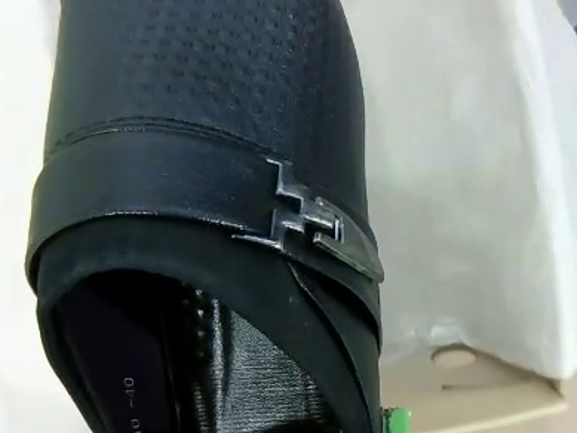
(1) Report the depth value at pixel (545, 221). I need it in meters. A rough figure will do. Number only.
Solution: 0.22
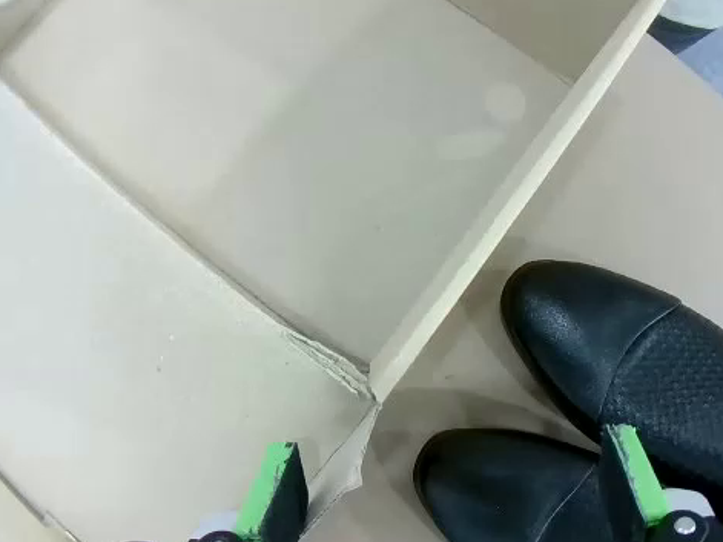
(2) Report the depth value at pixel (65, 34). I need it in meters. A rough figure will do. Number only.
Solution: 0.31
